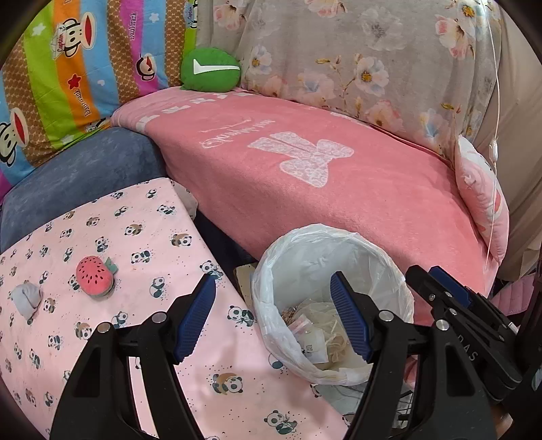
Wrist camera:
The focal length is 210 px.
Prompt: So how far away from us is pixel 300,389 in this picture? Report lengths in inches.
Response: about 7.2 inches

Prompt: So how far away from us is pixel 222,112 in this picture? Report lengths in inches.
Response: about 26.9 inches

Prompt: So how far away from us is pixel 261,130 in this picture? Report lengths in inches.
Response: about 23.2 inches

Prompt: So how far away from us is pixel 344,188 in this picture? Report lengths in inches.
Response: about 16.5 inches

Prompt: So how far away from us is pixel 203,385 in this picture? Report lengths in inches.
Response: about 6.8 inches

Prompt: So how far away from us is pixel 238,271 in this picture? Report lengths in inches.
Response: about 22.6 inches

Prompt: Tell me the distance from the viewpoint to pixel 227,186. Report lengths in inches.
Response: about 19.0 inches

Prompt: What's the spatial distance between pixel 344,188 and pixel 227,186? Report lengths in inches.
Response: about 10.5 inches

